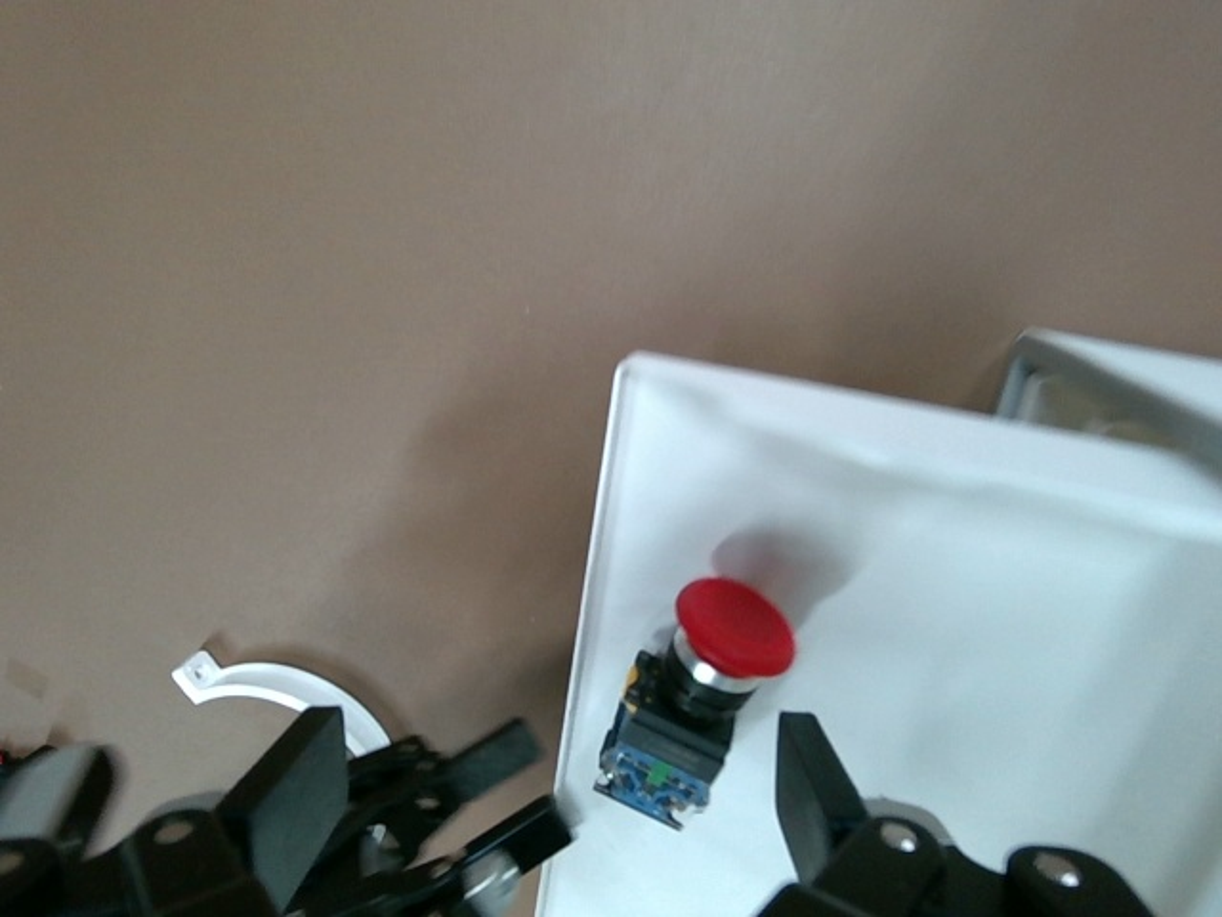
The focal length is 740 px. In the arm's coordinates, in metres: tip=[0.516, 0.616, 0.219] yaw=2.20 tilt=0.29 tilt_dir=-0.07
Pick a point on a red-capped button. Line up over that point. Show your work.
Red-capped button: at (739, 635)
Spot straight below the gripper: (627, 563)
Error right in the picture ≈ 0.036 m
Error up in the picture ≈ -0.004 m
Picture right, in the arm's axes = (cos(yaw), sin(yaw)) = (cos(2.20), sin(2.20)) = (-0.589, 0.808)
Picture up, in the arm's axes = (-sin(yaw), cos(yaw)) = (-0.808, -0.589)
Move = error right * picture right + error up * picture up = 0.036 * (-0.589, 0.808) + (-0.004) * (-0.808, -0.589) = (-0.018, 0.031) m
New position = tip + move = (0.516, 0.616) + (-0.018, 0.031) = (0.498, 0.647) m
Length of the move = sqrt((-0.018)^2 + 0.031^2) = 0.036 m
Already lined up (within 0.02 m)? 0.036 >= 0.02, so no
